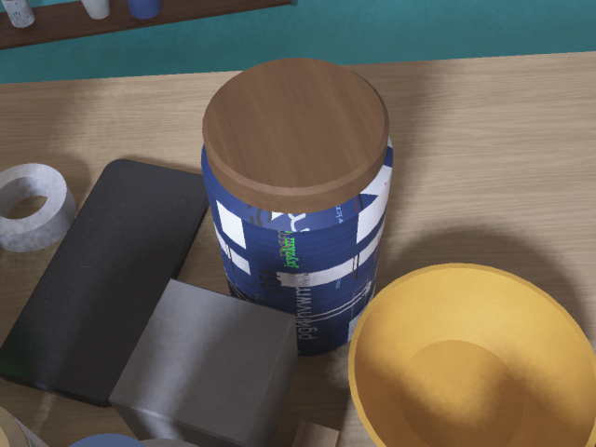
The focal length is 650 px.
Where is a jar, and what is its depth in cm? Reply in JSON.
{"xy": [300, 192], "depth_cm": 23.0}
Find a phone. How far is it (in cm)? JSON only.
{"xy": [105, 281], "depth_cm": 36.5}
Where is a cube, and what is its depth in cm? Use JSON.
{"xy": [209, 370], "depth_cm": 27.7}
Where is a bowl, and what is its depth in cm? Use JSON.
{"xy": [471, 363], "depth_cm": 33.7}
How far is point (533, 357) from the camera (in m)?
0.329
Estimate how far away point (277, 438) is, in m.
0.321
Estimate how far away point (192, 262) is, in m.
0.381
